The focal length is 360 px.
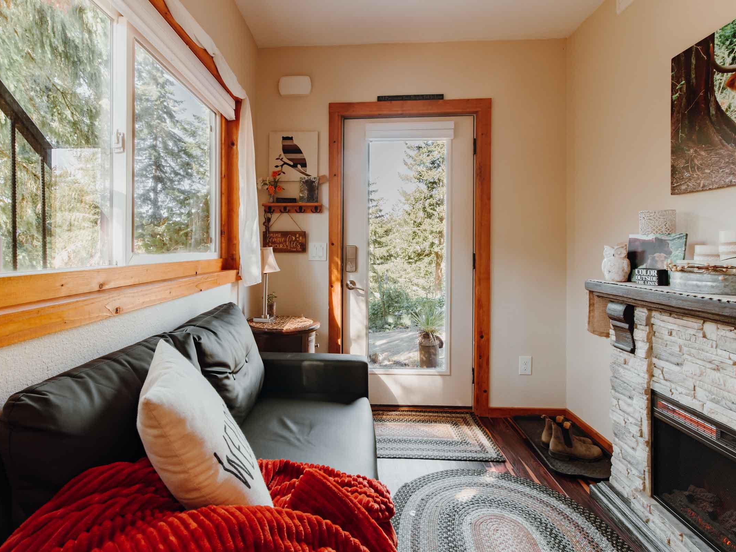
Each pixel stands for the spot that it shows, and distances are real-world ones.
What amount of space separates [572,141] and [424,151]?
101 cm

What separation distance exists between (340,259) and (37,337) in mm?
1867

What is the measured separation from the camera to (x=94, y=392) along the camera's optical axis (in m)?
0.85

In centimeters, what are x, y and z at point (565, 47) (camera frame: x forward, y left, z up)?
(254, -139, 160)

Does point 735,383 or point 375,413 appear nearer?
point 735,383

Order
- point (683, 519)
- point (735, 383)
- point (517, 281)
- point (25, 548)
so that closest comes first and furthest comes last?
point (25, 548) < point (735, 383) < point (683, 519) < point (517, 281)

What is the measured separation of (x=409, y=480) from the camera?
1852 millimetres

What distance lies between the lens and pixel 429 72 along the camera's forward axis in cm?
259

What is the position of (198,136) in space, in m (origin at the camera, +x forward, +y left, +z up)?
(1.97, 0.90, 0.75)

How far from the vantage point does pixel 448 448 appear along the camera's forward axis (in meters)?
2.15

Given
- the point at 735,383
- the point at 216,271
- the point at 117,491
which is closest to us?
the point at 117,491

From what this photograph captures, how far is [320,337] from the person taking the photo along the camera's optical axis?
2690 mm

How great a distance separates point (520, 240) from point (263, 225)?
1858 millimetres

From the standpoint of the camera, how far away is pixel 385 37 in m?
2.53

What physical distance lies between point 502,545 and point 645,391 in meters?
0.87

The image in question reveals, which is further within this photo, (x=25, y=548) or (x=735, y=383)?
(x=735, y=383)

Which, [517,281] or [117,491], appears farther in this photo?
[517,281]

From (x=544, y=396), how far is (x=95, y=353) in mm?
2631

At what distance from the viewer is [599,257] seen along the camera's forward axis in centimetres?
221

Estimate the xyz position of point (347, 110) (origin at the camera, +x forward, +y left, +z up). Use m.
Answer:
(2.62, 0.14, 1.19)

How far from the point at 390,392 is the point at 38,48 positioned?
8.16 feet

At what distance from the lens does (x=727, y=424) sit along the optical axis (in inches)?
47.5

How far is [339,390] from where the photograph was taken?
178 centimetres
